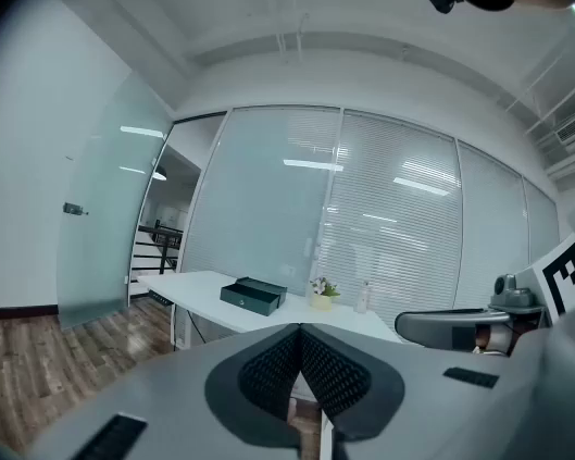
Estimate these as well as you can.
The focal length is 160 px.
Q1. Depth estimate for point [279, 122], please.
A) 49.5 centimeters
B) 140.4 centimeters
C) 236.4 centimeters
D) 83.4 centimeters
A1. B

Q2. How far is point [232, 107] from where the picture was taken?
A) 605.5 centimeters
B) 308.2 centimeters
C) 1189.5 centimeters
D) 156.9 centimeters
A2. D

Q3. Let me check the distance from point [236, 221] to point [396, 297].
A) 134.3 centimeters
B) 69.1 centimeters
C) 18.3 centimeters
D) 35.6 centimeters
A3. A

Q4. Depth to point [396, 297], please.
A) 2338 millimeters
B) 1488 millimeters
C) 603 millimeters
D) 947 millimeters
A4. D

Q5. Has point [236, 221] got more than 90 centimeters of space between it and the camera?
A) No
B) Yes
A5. B

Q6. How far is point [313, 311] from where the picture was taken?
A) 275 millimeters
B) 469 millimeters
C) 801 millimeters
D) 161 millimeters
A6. C

